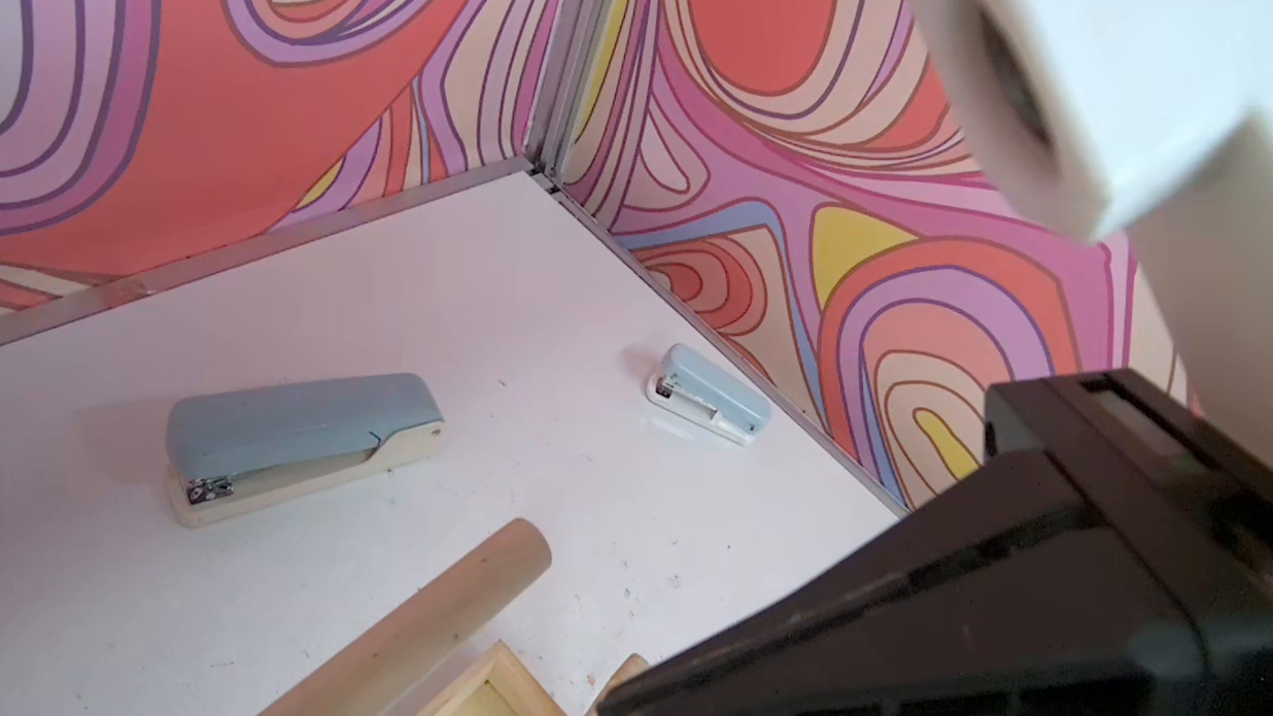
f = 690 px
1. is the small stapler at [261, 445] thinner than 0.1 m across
Yes
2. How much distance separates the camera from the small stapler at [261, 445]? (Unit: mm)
380 mm
